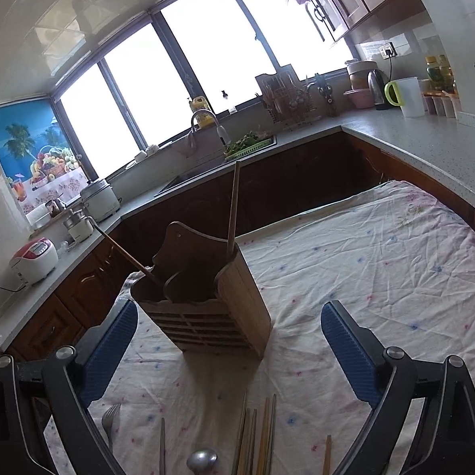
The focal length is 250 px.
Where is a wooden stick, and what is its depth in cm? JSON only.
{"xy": [230, 235], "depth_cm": 27.0}
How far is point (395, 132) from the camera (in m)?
0.626
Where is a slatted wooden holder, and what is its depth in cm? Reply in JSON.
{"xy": [210, 305], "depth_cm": 25.3}
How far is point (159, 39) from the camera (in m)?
1.537
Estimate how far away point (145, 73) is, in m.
1.713
